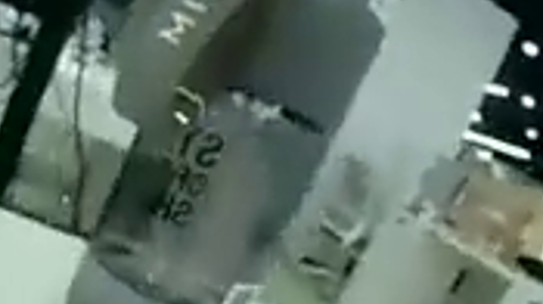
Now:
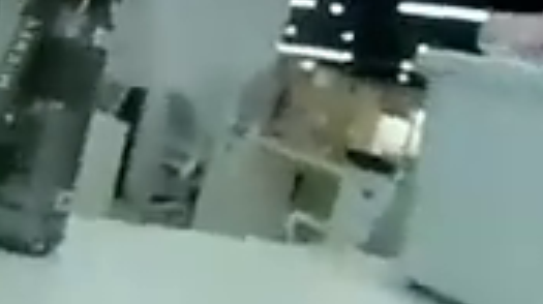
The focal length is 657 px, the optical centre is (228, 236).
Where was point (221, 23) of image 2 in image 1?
[413, 96]
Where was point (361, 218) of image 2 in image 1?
out of view
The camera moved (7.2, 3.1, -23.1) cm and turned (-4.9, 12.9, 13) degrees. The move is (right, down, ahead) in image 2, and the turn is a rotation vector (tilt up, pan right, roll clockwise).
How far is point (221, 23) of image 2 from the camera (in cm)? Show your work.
In image 1: (413, 96)
Lens distortion: too large to triangulate
Estimated depth ~ 508.9 cm
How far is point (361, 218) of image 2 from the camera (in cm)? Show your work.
In image 1: out of view, so can't triangulate
Estimated depth ~ 305.6 cm
